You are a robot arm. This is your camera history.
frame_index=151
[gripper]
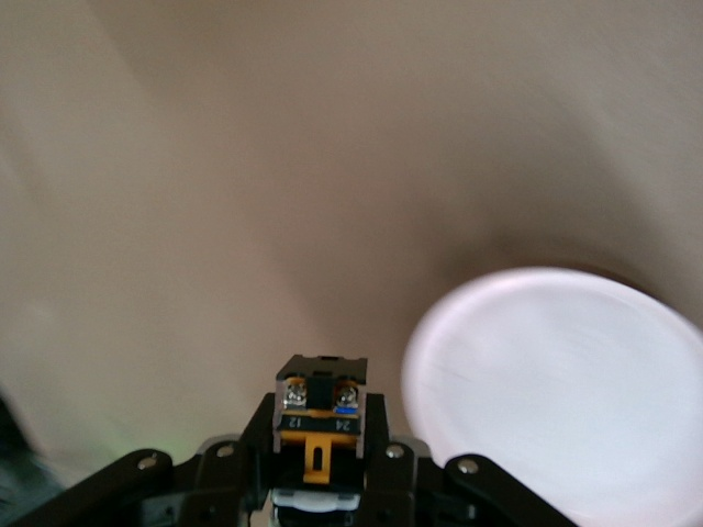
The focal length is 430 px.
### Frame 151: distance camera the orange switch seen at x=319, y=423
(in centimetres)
around 12.7 cm

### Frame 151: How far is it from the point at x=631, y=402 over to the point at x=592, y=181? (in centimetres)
around 13.4 cm

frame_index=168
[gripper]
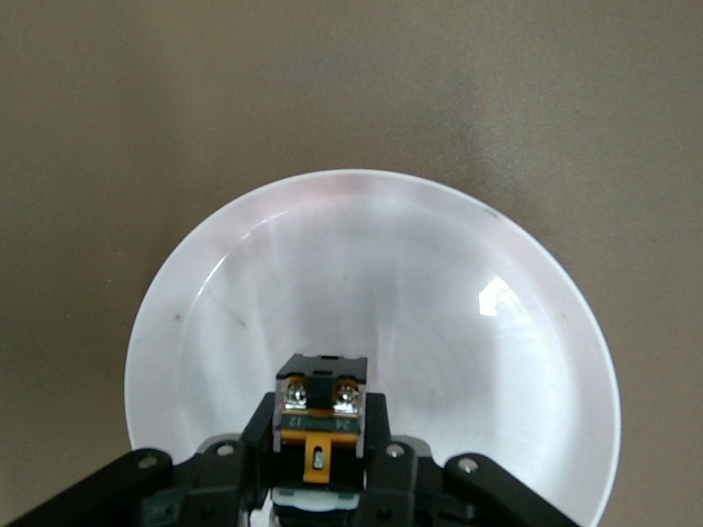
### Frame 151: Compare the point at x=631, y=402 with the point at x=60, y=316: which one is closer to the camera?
the point at x=631, y=402

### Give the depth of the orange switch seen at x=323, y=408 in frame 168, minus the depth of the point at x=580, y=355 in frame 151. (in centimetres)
-13.1 cm

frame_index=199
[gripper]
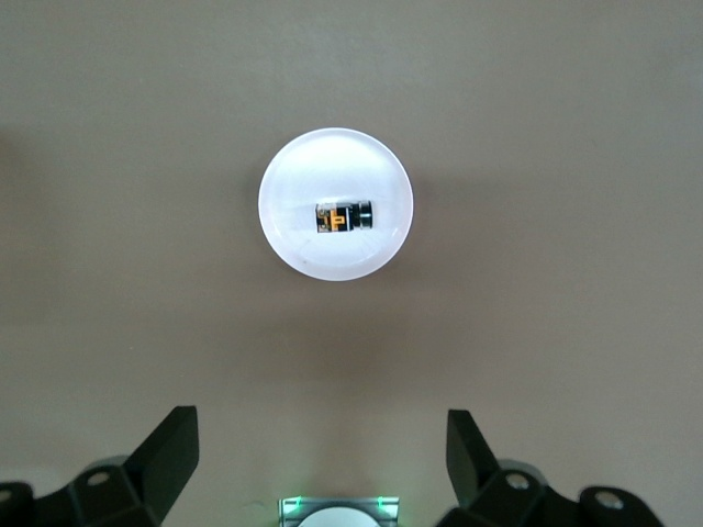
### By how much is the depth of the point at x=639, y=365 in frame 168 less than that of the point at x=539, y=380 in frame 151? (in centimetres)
11.4 cm

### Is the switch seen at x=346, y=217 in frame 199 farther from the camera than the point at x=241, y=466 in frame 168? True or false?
true

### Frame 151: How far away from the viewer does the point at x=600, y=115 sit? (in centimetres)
around 23.0 cm

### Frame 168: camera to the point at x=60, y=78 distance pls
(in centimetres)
around 17.6 cm

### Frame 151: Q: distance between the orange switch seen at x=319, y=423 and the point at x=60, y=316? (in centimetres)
around 53.0 cm

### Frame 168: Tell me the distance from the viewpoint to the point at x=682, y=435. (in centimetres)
around 16.0 cm

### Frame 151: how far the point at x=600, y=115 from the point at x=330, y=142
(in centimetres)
around 17.0 cm

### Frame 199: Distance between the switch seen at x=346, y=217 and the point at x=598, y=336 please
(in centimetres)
around 39.2 cm

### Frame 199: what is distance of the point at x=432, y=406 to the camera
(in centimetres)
around 62.4 cm

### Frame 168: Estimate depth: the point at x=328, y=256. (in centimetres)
around 16.5 cm

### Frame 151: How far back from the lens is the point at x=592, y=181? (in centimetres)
around 23.8 cm

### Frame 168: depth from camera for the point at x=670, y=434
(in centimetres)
around 16.1 cm

